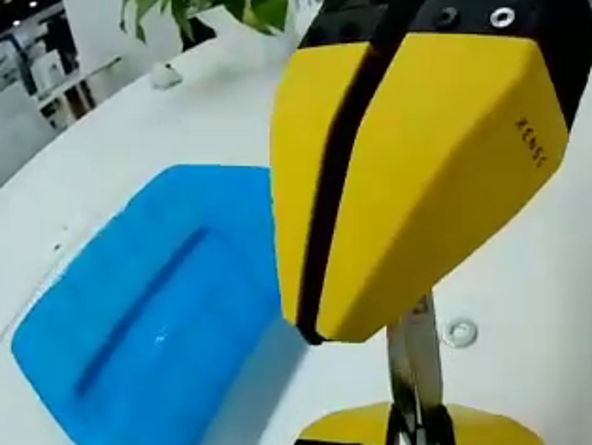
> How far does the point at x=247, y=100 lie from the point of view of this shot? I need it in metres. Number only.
0.506
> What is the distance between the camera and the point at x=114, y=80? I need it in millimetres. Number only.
2731
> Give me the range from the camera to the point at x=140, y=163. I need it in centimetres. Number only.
45.8
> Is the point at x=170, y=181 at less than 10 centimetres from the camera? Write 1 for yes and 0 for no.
0
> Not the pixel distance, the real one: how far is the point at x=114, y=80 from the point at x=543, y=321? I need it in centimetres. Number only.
322.3
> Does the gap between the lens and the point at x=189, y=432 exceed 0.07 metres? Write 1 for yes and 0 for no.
1
